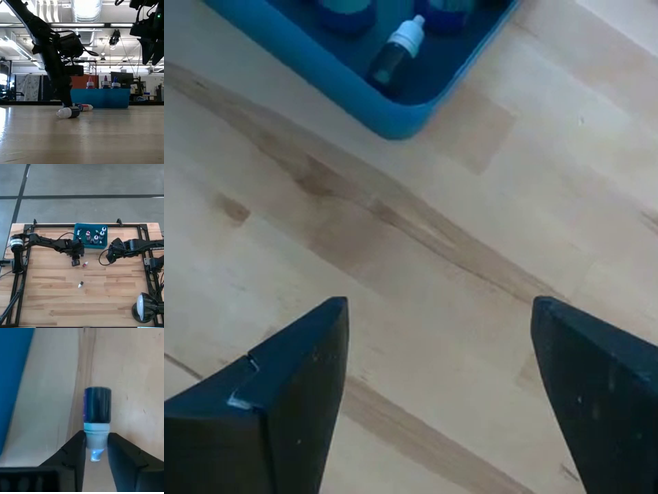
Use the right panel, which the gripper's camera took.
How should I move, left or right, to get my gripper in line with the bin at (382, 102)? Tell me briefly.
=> My answer: left.
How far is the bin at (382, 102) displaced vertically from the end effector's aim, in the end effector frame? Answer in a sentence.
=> You need 0.046 m up.
